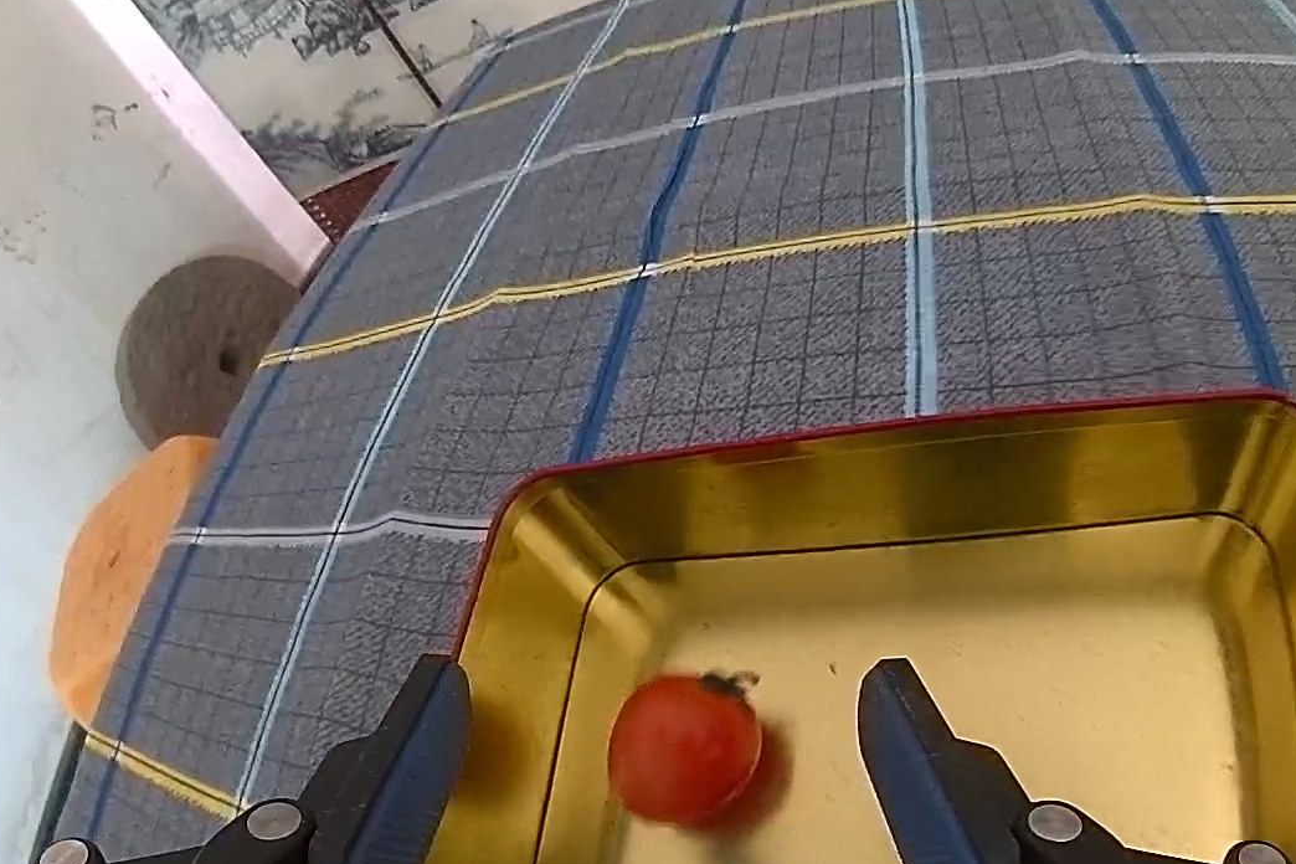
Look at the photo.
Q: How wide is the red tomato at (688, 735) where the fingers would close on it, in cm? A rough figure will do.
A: 3 centimeters
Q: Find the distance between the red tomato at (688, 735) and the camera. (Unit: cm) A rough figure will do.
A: 15 centimeters
